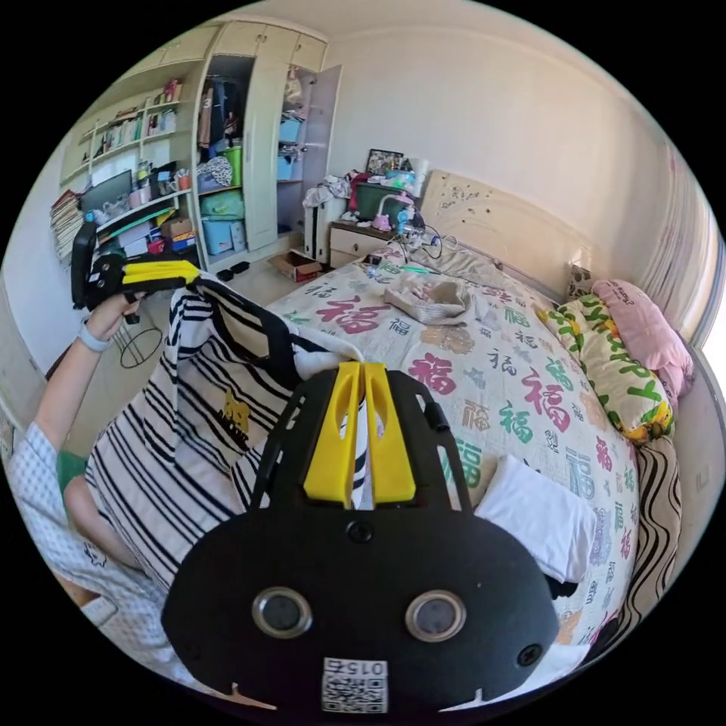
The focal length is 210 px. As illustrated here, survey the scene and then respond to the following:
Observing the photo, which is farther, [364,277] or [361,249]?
[361,249]

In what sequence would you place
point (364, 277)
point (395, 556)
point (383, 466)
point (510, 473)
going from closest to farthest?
point (395, 556)
point (383, 466)
point (510, 473)
point (364, 277)

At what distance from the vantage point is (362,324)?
2.176 ft

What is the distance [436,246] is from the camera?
49.02 inches

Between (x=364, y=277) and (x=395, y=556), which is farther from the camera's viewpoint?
(x=364, y=277)

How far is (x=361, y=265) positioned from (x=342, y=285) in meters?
0.247

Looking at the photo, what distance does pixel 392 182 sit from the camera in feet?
4.104

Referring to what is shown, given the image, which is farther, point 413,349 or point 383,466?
point 413,349

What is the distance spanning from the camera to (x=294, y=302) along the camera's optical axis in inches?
28.60

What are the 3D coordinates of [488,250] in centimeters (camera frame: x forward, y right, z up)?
(142.8, 104.0, 98.6)

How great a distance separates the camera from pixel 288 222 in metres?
2.187

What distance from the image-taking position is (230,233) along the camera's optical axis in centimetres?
166.1

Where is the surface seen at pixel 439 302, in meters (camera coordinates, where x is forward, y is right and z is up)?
(0.732, 0.279, 0.245)

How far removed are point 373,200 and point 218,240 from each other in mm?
1562

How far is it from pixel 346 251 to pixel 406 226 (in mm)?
528

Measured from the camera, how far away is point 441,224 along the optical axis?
151.2 centimetres

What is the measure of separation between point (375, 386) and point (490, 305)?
1.059 m

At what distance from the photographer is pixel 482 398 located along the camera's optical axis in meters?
0.510

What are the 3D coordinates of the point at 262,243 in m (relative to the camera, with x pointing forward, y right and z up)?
(1.966, -1.136, 1.392)

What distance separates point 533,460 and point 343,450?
55.8cm

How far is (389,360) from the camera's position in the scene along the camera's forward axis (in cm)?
56.6

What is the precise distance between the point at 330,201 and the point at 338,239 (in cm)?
34.8

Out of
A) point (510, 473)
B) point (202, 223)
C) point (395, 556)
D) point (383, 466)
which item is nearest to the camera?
point (395, 556)
